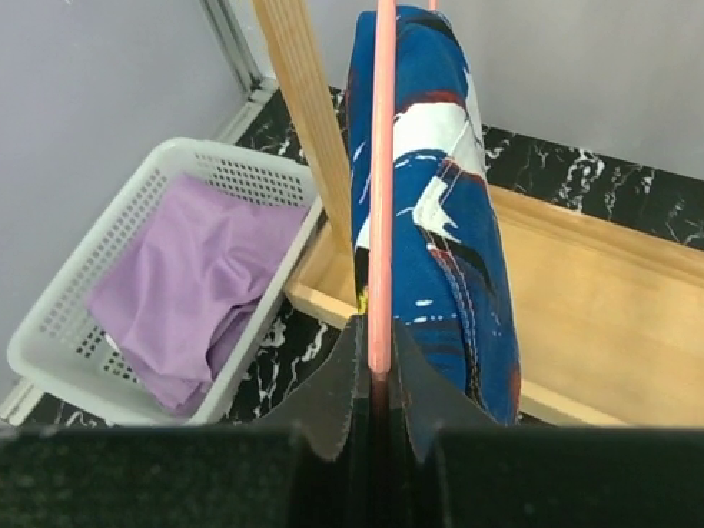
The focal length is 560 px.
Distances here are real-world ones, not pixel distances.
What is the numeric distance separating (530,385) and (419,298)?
1.381 feet

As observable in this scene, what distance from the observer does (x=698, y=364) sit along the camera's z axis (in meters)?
0.58

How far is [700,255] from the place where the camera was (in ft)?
1.96

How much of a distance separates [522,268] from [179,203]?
439 mm

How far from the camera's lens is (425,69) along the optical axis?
0.25 m

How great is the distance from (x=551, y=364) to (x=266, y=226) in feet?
1.17

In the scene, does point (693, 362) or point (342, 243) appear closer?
point (693, 362)

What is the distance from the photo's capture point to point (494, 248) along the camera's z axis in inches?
8.61

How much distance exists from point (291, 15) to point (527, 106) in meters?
0.41

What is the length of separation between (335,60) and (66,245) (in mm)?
471

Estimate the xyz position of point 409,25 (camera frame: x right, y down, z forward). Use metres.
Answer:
(0.027, -0.112, 0.259)

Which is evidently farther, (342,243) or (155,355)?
(342,243)

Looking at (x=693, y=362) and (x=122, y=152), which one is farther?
(x=122, y=152)

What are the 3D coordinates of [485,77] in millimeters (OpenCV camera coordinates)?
(180, -251, 742)

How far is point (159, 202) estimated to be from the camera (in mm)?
766

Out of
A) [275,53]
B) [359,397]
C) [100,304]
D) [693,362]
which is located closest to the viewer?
[359,397]

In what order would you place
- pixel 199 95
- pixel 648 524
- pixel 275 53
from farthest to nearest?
1. pixel 199 95
2. pixel 275 53
3. pixel 648 524

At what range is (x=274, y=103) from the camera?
3.031ft

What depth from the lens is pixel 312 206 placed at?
0.66m

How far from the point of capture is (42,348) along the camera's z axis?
66.0 centimetres

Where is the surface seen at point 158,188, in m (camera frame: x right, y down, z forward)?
(-0.258, -0.102, 0.763)

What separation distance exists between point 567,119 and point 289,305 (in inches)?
17.42

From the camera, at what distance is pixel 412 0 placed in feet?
2.27
